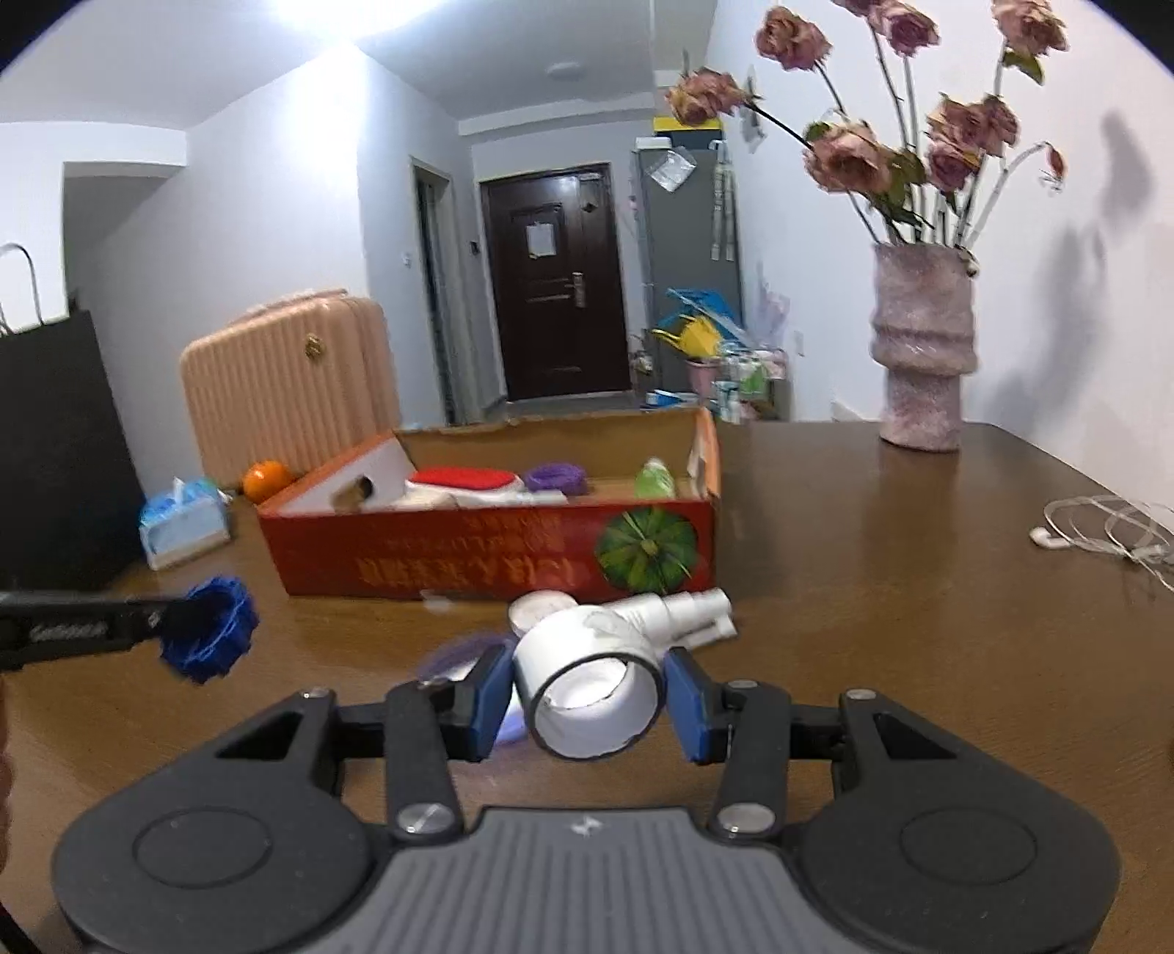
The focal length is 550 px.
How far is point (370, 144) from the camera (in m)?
2.385
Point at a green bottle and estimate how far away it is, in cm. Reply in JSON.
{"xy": [655, 481], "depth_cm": 44.0}
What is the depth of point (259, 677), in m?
0.291
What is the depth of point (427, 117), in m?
3.093
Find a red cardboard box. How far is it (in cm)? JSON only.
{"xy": [500, 562], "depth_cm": 33.4}
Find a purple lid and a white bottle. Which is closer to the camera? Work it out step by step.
Purple lid: at (556, 478), depth ≈ 51.1 cm
White bottle: at (679, 613), depth ≈ 27.9 cm
Depths: 27.9 < 51.1
Answer: white bottle
